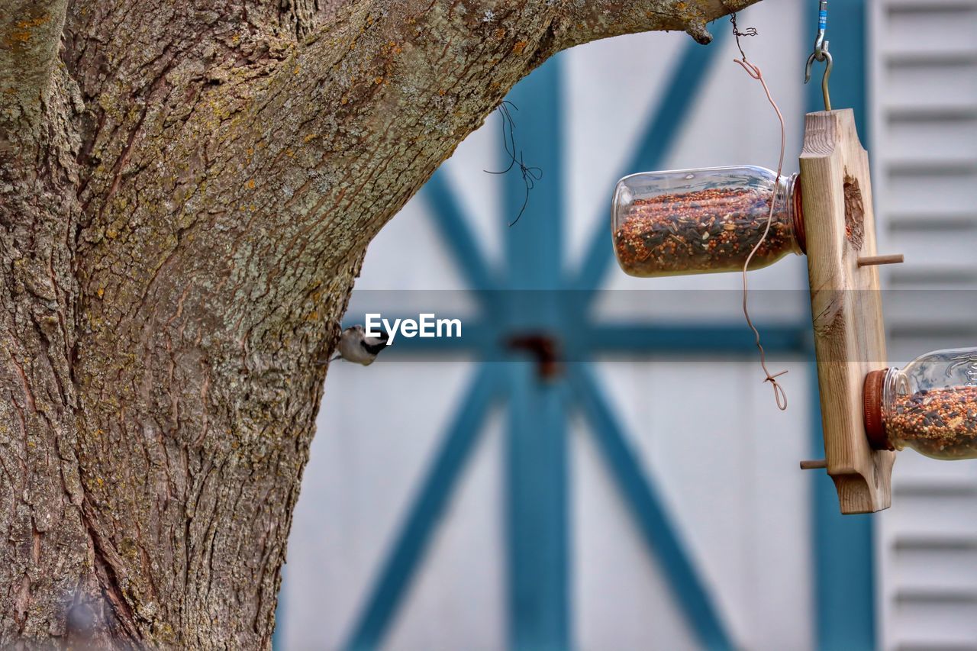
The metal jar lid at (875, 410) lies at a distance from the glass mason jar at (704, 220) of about 0.184 m.
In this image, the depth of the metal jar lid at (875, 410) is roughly 1.103 m.
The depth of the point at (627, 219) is 1.173 m.
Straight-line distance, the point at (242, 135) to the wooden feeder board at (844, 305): 0.431 m.
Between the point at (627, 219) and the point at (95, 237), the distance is 0.389 m.
